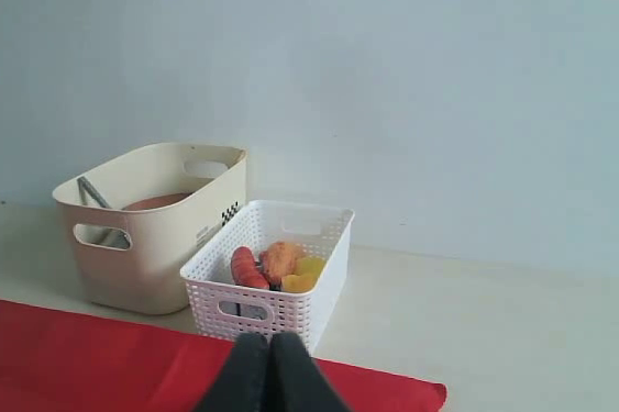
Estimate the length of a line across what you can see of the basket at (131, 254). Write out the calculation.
True size ≈ 23.0 cm
Opposite edges: (74, 257), (244, 200)
Apparent size = √((244 − 74)² + (257 − 200)²) = 179 px
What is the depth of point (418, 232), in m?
0.748
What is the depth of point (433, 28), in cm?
62.1
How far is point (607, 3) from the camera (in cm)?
54.9
